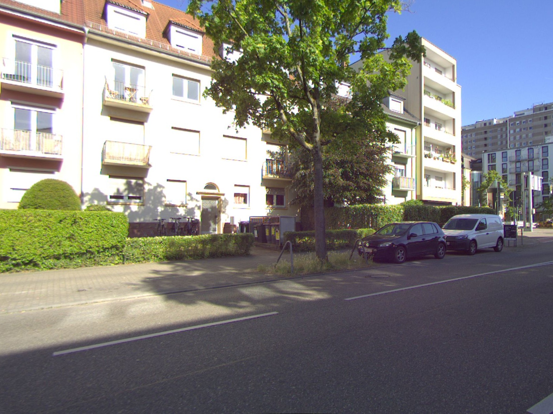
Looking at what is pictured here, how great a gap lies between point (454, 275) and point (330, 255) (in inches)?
165

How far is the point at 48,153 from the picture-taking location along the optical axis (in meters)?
16.3

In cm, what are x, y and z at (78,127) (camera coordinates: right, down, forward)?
(-979, -379, 1768)

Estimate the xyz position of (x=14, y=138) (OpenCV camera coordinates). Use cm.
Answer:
(-1142, -288, 1575)

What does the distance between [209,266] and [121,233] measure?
10.5 feet

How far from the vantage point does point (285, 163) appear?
79.3 ft

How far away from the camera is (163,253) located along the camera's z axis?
41.6 ft

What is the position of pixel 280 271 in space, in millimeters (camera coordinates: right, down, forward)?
(139, 1784, 9816)

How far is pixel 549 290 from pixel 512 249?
11.1m

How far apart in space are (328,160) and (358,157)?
188 cm

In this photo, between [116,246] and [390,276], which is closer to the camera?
[390,276]

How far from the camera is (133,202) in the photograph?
62.1 ft

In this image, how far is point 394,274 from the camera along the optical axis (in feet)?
29.2

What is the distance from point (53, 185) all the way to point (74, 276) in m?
7.69

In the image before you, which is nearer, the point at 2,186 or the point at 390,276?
the point at 390,276

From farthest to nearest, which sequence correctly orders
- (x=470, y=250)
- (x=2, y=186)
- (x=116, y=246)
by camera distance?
(x=2, y=186) → (x=470, y=250) → (x=116, y=246)

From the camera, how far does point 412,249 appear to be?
12.4 meters

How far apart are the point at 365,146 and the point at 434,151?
1806 centimetres

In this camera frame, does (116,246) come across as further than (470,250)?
No

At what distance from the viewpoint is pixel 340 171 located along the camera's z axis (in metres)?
21.3

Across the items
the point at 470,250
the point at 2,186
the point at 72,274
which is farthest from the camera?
the point at 2,186

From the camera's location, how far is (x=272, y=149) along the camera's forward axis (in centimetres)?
2383

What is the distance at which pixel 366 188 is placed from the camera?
21.1 meters
